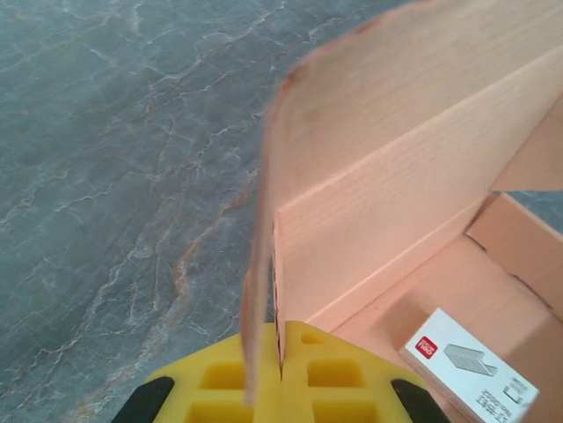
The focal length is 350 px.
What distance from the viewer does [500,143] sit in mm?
142

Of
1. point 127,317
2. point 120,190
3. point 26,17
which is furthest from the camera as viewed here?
point 26,17

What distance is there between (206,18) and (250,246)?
0.625 ft

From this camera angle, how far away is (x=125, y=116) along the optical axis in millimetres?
228

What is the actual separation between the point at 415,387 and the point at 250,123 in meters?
0.206

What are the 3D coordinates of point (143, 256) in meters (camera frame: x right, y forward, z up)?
(-0.075, 0.195, -0.025)

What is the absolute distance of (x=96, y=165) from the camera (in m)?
0.212

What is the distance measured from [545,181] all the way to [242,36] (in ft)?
0.740

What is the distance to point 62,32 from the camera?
0.247 m

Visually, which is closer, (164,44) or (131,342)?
(131,342)

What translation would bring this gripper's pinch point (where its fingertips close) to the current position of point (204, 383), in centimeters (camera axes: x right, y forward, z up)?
(-1.5, -2.9, 0.2)

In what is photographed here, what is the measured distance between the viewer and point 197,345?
0.181 metres

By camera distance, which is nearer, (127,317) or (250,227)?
(127,317)

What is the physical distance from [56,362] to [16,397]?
0.067ft

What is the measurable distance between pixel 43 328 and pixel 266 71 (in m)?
0.216

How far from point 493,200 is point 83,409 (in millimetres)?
242

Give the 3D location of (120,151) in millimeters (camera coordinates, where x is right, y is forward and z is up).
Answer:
(-99, 218, 39)

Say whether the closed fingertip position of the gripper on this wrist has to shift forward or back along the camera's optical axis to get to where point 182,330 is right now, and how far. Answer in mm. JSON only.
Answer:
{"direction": "forward", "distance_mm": 90}

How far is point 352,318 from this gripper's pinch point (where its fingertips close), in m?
0.111

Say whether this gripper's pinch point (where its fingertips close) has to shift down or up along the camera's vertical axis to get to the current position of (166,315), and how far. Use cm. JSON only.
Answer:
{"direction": "down", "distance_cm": 2.1}

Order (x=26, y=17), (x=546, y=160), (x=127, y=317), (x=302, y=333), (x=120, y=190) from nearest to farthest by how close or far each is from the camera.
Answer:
(x=302, y=333) → (x=546, y=160) → (x=127, y=317) → (x=120, y=190) → (x=26, y=17)

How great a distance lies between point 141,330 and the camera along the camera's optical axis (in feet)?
0.591

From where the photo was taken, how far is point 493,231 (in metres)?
0.207

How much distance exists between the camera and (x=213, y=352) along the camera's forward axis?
74mm

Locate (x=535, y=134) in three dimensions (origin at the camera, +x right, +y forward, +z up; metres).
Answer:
(0.118, 0.156, 0.035)

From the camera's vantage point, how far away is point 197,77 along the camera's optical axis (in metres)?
0.249

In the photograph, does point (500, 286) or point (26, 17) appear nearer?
point (500, 286)
